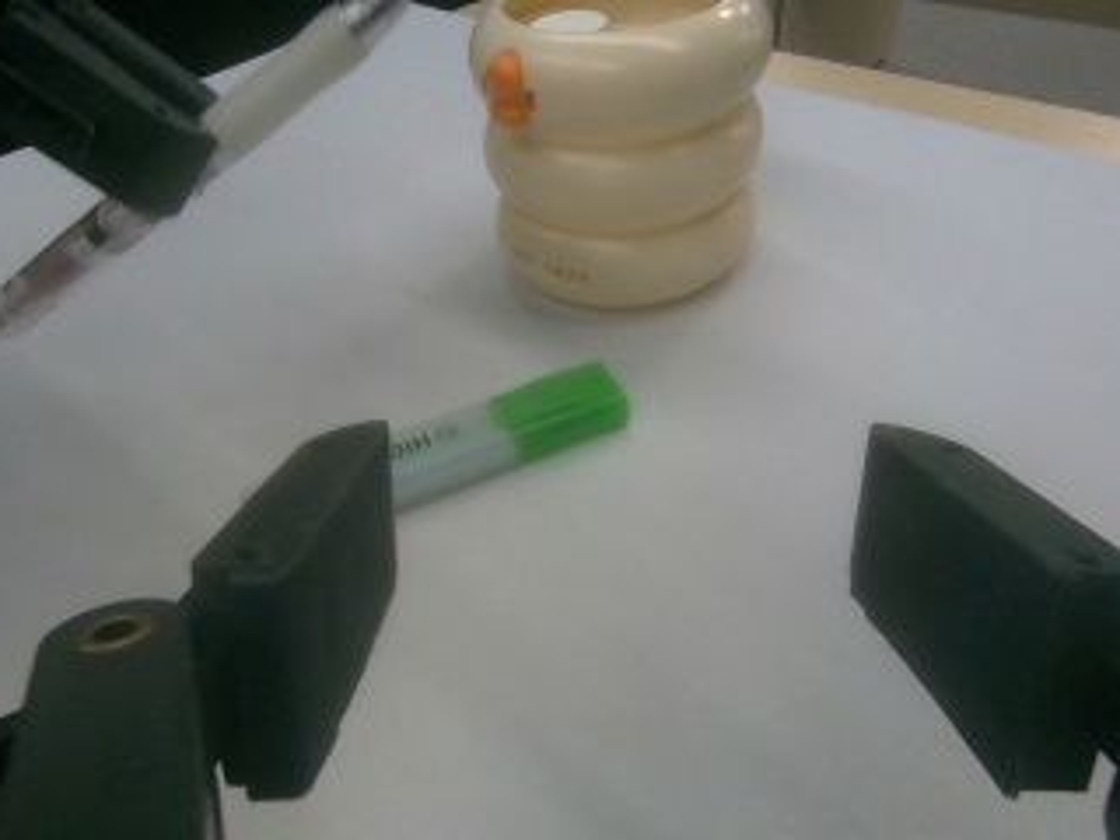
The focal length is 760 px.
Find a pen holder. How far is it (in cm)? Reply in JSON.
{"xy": [624, 117], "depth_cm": 23.4}
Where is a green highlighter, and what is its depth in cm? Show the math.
Pixel: (565, 411)
Opposite edges: (493, 402), (516, 464)
Apparent size = √((516 - 493)² + (464 - 402)²) = 66 px
True size ≈ 2.1 cm
Depth = focal length · true size / apparent size = 760 · 2.1 / 66 = 24.2 cm
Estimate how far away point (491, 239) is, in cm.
33.5
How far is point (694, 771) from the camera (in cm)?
17.0
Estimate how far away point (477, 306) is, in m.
0.302
